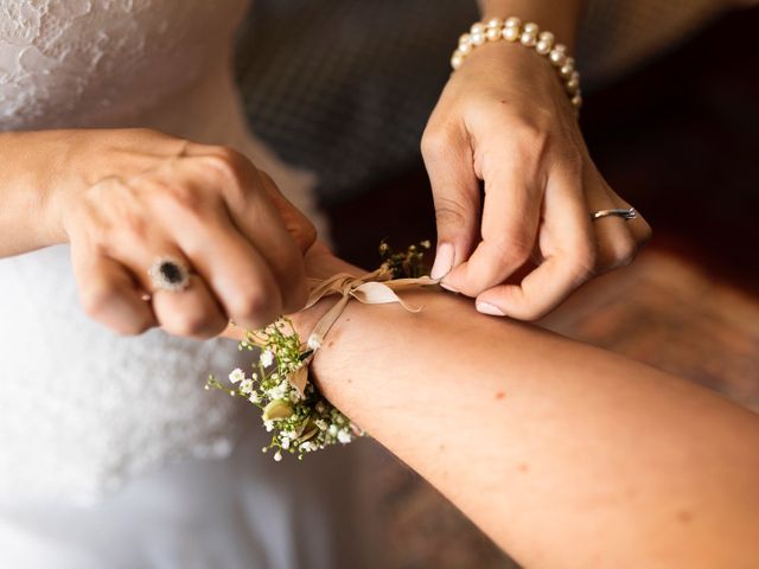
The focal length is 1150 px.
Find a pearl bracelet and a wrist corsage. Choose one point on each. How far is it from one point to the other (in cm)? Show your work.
Pearl bracelet: at (525, 40), depth: about 54.4 cm
Wrist corsage: at (293, 359), depth: about 48.2 cm
Difference across the image: about 18.0 cm
Depth difference = 54.4 - 48.2 = 6.2 cm
Total distance = sqrt(difference across the image^2 + depth difference^2) = sqrt(18.0^2 + 6.2^2) = 19.0 cm
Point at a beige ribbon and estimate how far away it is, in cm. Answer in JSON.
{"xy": [346, 292], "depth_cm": 48.7}
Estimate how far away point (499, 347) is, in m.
0.459
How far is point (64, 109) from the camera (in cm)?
54.6
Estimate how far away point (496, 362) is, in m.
0.452
